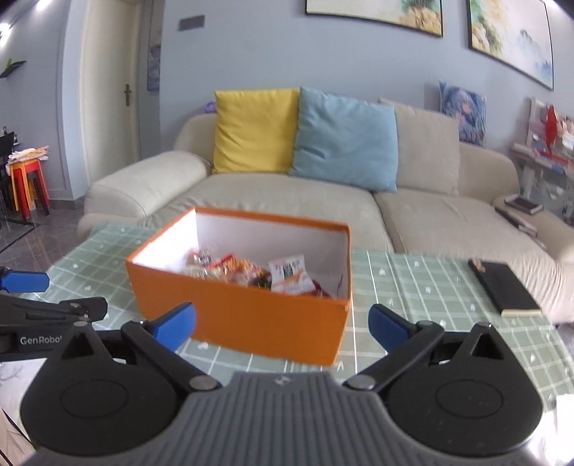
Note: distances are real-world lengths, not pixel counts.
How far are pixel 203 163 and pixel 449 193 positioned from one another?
45.13 inches

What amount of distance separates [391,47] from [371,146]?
715mm

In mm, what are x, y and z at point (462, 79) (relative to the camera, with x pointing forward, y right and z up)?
(1068, 1023, 927)

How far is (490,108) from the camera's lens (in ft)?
3.598

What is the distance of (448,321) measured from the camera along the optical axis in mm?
391

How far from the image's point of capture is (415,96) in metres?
1.188

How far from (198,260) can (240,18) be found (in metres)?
1.443

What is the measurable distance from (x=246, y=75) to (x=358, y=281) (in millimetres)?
1296

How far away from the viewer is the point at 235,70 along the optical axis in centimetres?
125.8

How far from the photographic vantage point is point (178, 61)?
1260 millimetres

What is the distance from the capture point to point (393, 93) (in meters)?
1.201

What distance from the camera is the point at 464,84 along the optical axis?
3.533ft

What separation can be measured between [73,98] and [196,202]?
1909mm

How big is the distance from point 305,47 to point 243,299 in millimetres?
1409

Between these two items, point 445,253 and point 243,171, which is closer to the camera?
point 445,253

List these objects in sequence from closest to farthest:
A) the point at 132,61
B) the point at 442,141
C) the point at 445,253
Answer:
the point at 445,253 < the point at 442,141 < the point at 132,61

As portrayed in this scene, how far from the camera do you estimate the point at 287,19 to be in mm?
1092

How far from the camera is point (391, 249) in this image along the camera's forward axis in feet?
2.160

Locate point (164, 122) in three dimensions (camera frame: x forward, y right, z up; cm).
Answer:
(144.8, -74.0, 74.6)

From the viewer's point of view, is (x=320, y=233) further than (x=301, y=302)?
Yes

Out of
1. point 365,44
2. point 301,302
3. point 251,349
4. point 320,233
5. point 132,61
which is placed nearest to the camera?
point 301,302

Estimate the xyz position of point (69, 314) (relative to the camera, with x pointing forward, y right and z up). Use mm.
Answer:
(117, -126, -43)

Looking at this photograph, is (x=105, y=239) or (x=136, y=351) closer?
(x=136, y=351)
